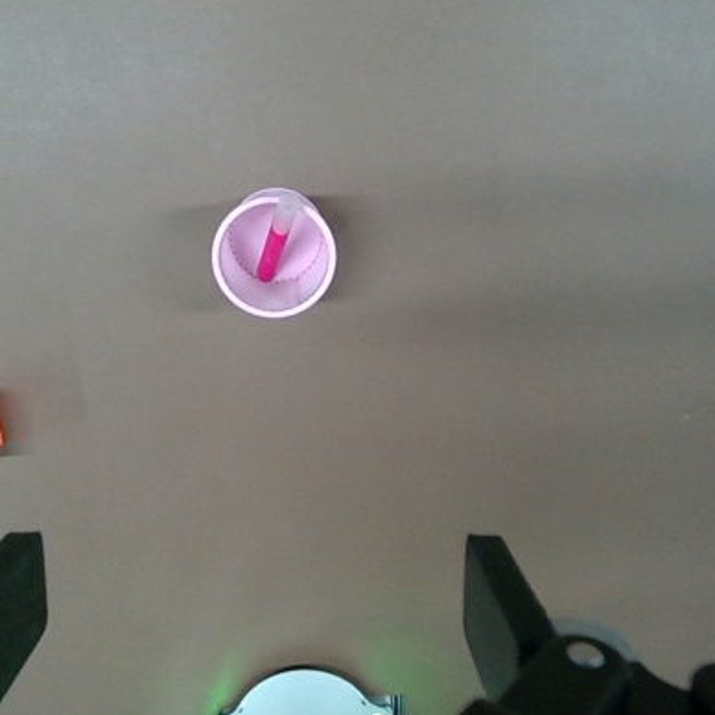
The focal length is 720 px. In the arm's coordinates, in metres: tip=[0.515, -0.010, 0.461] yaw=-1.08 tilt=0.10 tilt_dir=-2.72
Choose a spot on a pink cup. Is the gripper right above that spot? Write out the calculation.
Pink cup: at (271, 301)
Spot straight below the gripper: (291, 286)
Offset right in the image ≈ -0.015 m
Offset up in the image ≈ -0.008 m
Image right, in the arm's axes = (cos(yaw), sin(yaw)) = (cos(-1.08), sin(-1.08)) = (0.471, -0.882)
Image up, in the arm's axes = (-sin(yaw), cos(yaw)) = (0.882, 0.471)
Move = offset right × image right + offset up × image up = -0.015 × (0.471, -0.882) + (-0.008) × (0.882, 0.471) = (-0.014, 0.009) m
Goal = tip + move = (0.515, -0.010) + (-0.014, 0.009) = (0.501, -0.001) m
Distance to move = √((-0.014)² + 0.009²) = 0.017 m
Lined up (within 0.02 m)? 0.017 < 0.02, so yes
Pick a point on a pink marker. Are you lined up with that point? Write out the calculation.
Pink marker: at (288, 207)
Spot straight below the gripper: (291, 286)
Offset right in the image ≈ 0.001 m
Offset up in the image ≈ 0.068 m
Image right, in the arm's axes = (cos(yaw), sin(yaw)) = (cos(-1.08), sin(-1.08)) = (0.471, -0.882)
Image up, in the arm's axes = (-sin(yaw), cos(yaw)) = (0.882, 0.471)
Move = offset right × image right + offset up × image up = 0.001 × (0.471, -0.882) + 0.068 × (0.882, 0.471) = (0.060, 0.031) m
Goal = tip + move = (0.515, -0.010) + (0.060, 0.031) = (0.575, 0.021) m
Distance to move = √(0.060² + 0.031²) = 0.068 m
Lined up (within 0.02 m)? 0.068 ≥ 0.02, so no
